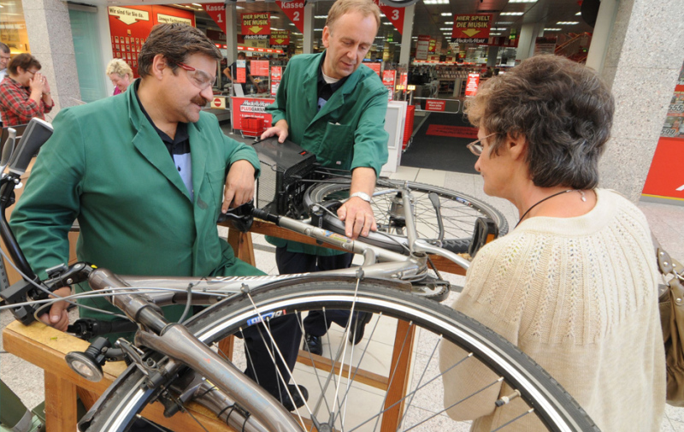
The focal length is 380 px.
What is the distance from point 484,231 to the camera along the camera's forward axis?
3.53ft

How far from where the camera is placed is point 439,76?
14.2 metres

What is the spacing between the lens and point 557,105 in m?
0.75

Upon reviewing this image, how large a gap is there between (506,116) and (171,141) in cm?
98

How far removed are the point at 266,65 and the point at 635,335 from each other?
7.45 meters

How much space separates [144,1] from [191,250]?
8613 millimetres

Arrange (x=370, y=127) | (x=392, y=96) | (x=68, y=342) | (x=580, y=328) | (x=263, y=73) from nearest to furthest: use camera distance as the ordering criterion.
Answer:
(x=580, y=328) → (x=68, y=342) → (x=370, y=127) → (x=392, y=96) → (x=263, y=73)

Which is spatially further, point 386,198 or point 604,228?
point 386,198

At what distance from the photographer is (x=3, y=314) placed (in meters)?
2.29

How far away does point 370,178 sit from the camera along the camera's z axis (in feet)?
4.48

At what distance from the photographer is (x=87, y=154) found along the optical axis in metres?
1.04

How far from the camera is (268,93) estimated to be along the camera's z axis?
25.1 ft

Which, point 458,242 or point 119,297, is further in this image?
point 458,242

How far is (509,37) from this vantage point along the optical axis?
50.9 ft

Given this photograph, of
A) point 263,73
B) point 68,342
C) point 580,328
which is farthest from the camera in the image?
point 263,73

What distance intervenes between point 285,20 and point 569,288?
1410 centimetres

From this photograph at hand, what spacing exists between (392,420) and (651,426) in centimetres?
78

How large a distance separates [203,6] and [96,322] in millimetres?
10858

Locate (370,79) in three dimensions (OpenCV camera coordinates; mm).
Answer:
(127, -605, 1681)

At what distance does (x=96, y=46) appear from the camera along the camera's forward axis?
313 inches

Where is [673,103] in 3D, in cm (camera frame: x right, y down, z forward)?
(417, -142, 476)

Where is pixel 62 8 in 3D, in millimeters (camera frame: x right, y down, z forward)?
(-4705, -3487, 6363)
